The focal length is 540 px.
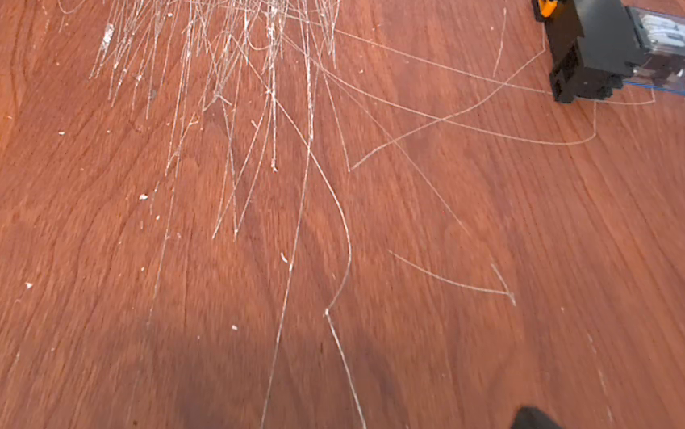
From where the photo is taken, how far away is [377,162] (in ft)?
0.725

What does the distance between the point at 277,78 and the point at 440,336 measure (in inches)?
4.53

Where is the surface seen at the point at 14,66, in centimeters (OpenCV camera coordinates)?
(-13.8, -5.7, 20.2)

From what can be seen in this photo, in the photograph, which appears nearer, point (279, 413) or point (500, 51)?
point (279, 413)

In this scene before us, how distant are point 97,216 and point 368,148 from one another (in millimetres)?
108

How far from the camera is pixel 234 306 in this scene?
0.587 feet

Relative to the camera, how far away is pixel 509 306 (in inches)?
8.05

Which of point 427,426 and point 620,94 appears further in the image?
point 620,94

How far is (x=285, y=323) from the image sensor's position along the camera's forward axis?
181 mm

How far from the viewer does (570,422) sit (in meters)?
0.191

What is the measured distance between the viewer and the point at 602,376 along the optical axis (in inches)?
7.92

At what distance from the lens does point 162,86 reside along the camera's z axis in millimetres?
214

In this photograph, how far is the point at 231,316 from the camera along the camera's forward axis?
0.177m

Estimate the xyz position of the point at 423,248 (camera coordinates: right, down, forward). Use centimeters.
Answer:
(2.7, 1.0, 20.7)

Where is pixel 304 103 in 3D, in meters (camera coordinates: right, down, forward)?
(-0.017, -0.045, 0.228)

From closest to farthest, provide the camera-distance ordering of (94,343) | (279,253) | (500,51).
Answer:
(94,343), (279,253), (500,51)

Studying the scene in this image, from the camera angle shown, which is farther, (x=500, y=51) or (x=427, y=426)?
(x=500, y=51)

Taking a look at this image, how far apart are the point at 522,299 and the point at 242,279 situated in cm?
9.7

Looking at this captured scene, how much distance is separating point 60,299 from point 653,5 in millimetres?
312

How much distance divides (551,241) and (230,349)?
12.6 cm

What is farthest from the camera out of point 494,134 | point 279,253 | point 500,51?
point 500,51

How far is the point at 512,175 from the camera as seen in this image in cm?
23.4

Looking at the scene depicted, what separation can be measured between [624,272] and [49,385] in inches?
7.86
